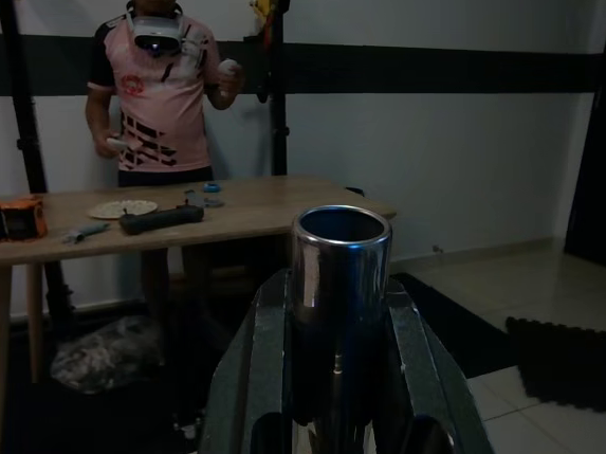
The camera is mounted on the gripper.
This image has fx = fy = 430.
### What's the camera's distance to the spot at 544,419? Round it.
Its depth is about 116 cm.

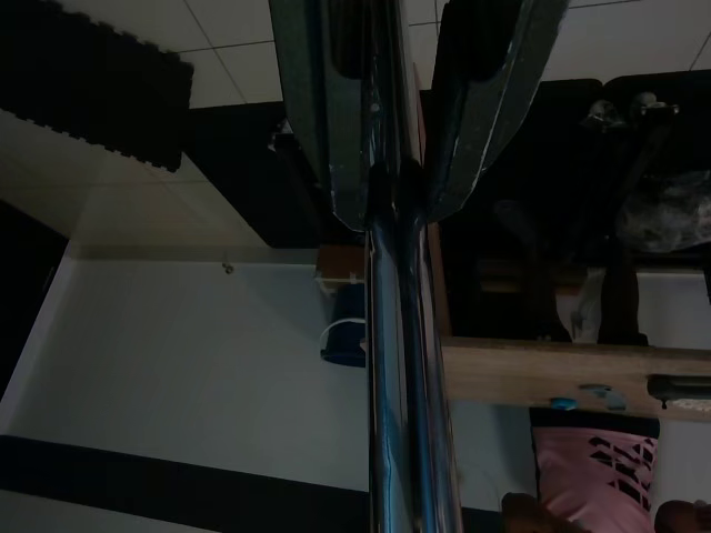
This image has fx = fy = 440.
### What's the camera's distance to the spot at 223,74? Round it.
Its depth is about 100 cm.

